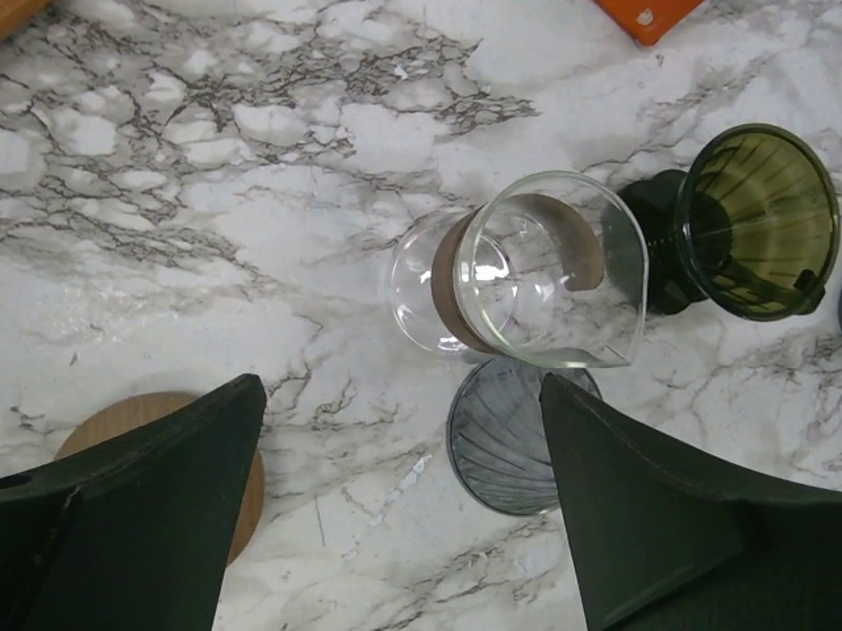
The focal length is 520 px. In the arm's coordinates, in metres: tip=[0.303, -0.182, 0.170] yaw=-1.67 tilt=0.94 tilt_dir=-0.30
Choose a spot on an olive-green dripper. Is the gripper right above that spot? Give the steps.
Olive-green dripper: at (741, 229)
Where the gripper would land: (342, 365)
Error right in the image ≈ 0.246 m
Error up in the image ≈ 0.085 m
Image right, in the arm's axes = (cos(yaw), sin(yaw)) = (cos(-1.67), sin(-1.67)) = (-0.099, -0.995)
Image up, in the arm's axes = (-sin(yaw), cos(yaw)) = (0.995, -0.099)
Move = error right × image right + error up × image up = 0.246 × (-0.099, -0.995) + 0.085 × (0.995, -0.099) = (0.060, -0.253) m
Goal = tip + move = (0.303, -0.182) + (0.060, -0.253) = (0.363, -0.435) m
Length of the move = √(0.060² + (-0.253)²) = 0.260 m
Lined up (within 0.02 m)? 0.260 ≥ 0.02, so no
